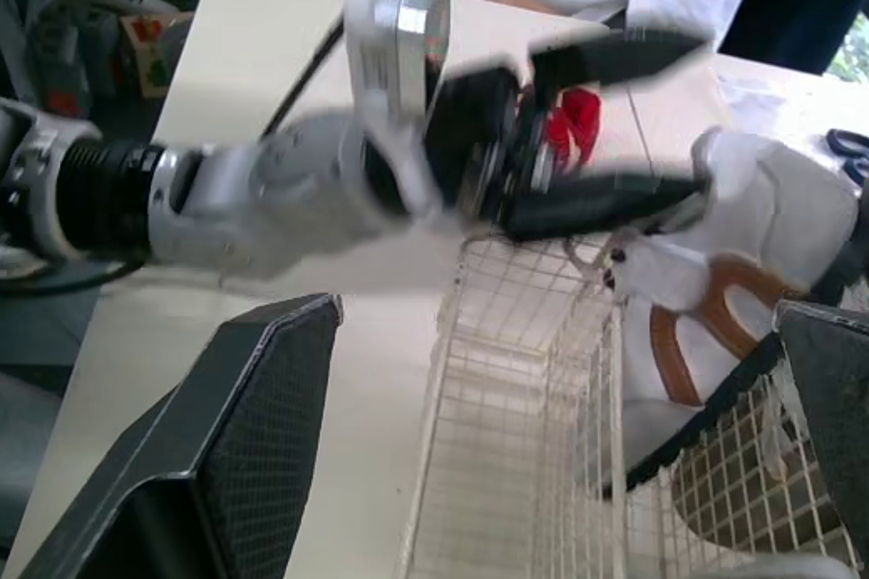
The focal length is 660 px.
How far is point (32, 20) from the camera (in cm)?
116.1
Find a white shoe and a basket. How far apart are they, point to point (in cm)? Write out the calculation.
White shoe: pixel (704, 285), depth ~ 23.7 cm
Basket: pixel (524, 399), depth ~ 36.4 cm
Difference across the image ~ 8.8 cm
Depth difference = 36.4 - 23.7 = 12.7 cm
Straight-line distance = sqrt(difference across the image**2 + depth difference**2) = sqrt(8.8**2 + 12.7**2) = 15.5 cm
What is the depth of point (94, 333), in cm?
33.0
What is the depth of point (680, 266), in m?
0.236
